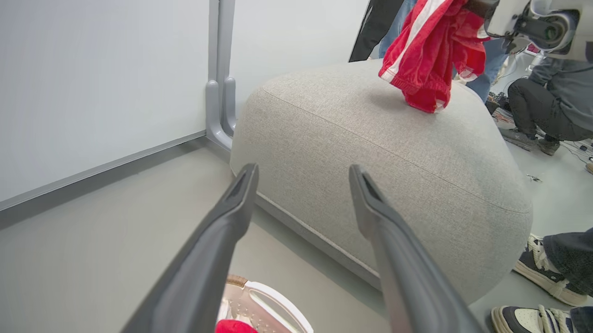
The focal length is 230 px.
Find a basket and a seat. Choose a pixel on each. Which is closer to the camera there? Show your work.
Basket: at (274, 305), depth ≈ 29.7 cm
Seat: at (371, 138), depth ≈ 36.4 cm
Comparison: 29.7 < 36.4
Closer: basket
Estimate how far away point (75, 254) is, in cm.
40.8
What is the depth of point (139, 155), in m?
0.566
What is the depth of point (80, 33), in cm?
36.4
